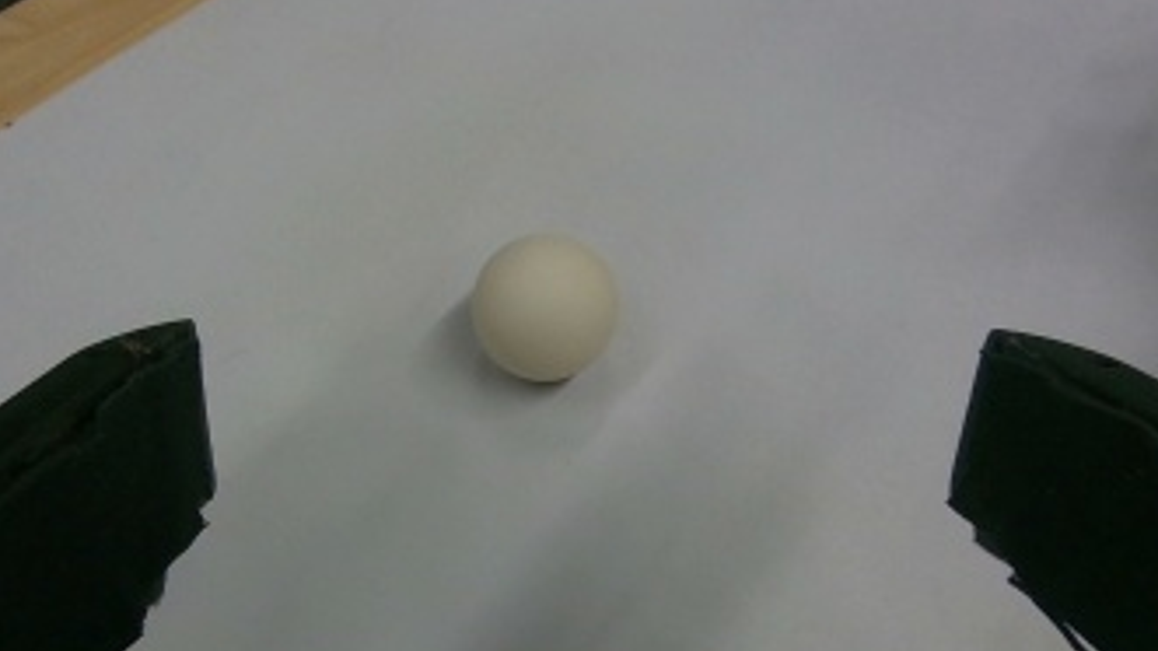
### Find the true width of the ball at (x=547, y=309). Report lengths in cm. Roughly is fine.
I'd estimate 4 cm.

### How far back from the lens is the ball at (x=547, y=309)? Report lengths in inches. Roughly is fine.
It's roughly 8 in from the lens.

